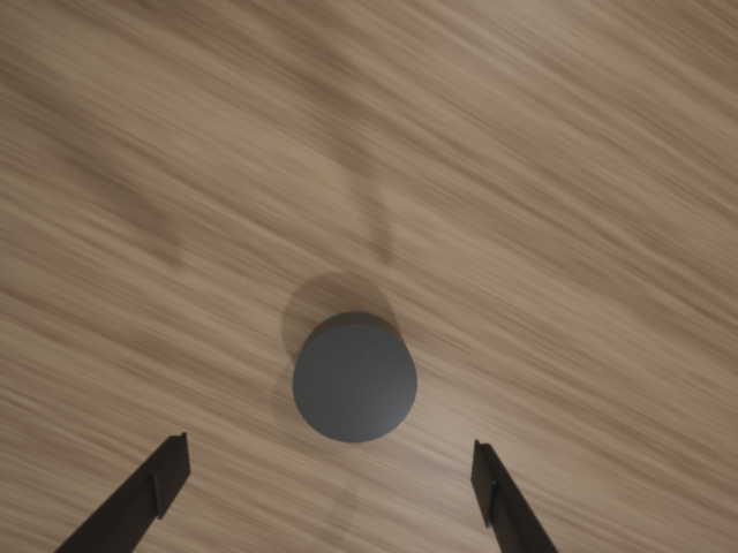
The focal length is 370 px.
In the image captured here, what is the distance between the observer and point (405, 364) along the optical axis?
0.460 ft

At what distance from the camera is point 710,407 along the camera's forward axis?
0.172 metres

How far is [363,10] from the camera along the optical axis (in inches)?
5.59

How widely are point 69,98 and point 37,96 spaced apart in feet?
0.039

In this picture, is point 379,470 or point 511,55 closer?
point 511,55

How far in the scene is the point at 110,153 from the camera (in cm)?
14.4

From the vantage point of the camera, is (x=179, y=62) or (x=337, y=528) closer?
(x=179, y=62)

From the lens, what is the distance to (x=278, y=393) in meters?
0.161

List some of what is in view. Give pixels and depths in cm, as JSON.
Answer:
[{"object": "cap", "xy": [354, 378], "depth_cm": 14.0}]

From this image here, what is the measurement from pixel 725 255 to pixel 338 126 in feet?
0.580

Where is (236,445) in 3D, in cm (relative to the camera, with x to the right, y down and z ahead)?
(-5.8, 7.4, 16.3)

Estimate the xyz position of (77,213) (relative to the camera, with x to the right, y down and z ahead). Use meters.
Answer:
(-0.115, -0.025, 0.147)

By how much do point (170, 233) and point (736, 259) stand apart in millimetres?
242

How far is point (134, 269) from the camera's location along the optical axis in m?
0.151

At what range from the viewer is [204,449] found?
0.163 metres

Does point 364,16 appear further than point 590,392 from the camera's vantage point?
No

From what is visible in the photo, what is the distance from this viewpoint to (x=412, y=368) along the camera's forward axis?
0.140 m

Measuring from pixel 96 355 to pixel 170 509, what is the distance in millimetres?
76
